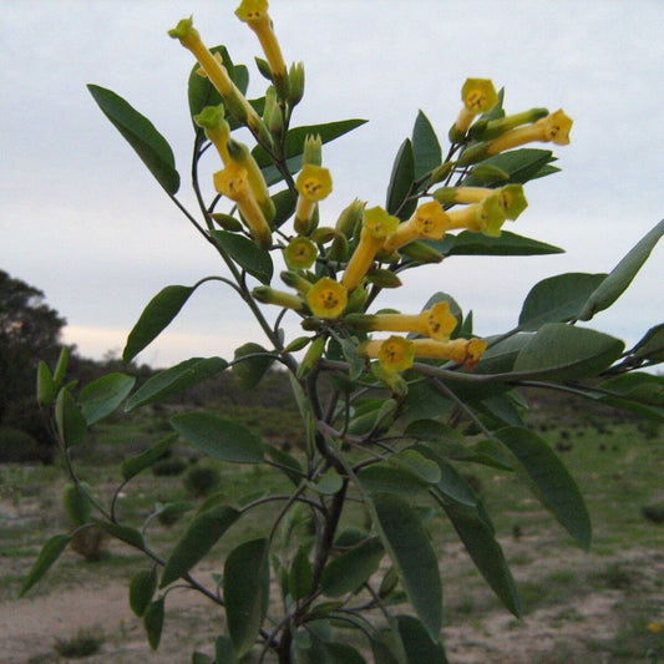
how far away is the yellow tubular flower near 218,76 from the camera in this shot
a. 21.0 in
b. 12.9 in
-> b.
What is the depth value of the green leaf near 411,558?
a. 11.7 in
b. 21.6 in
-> a.
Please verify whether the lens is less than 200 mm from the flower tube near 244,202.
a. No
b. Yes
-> a.
